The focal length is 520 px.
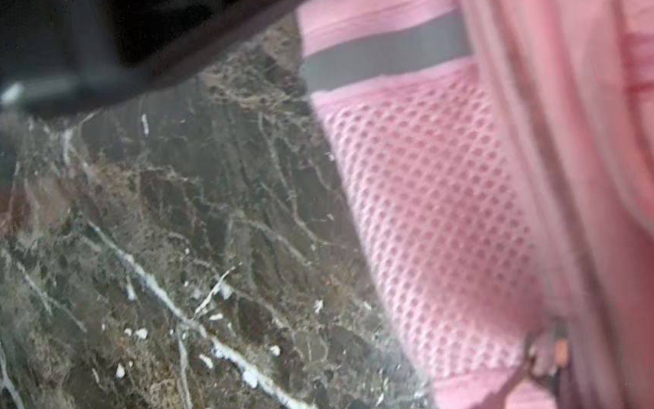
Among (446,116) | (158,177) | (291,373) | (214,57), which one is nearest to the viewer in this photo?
(214,57)

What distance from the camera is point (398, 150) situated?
0.377 ft

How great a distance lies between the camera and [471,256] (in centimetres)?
10.9

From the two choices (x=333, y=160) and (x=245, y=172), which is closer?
(x=333, y=160)

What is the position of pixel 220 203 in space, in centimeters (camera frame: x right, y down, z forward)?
(-4.3, -0.1, 22.7)

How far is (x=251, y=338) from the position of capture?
0.22 m

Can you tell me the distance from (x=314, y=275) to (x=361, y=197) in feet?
0.26

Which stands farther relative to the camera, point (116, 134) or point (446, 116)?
point (116, 134)

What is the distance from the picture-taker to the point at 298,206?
198 mm

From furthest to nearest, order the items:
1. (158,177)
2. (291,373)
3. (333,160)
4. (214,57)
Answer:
(158,177) → (291,373) → (333,160) → (214,57)

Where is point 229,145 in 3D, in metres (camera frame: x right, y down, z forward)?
(-0.038, -0.023, 0.220)

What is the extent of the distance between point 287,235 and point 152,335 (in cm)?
10.7

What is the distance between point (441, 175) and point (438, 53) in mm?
25

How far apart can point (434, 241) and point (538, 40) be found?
47 millimetres

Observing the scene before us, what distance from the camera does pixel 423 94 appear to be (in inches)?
4.37

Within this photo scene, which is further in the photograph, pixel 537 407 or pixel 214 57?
pixel 537 407

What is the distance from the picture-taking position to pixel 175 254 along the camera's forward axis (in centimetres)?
25.3

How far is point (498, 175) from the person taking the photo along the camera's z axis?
4.10 inches

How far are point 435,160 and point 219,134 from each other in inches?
5.21

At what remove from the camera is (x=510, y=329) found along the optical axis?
4.20 inches

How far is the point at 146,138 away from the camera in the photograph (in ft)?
0.84

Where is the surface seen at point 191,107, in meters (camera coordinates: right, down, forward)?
(-0.057, -0.040, 0.234)

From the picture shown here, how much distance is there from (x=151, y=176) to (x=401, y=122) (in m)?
0.17
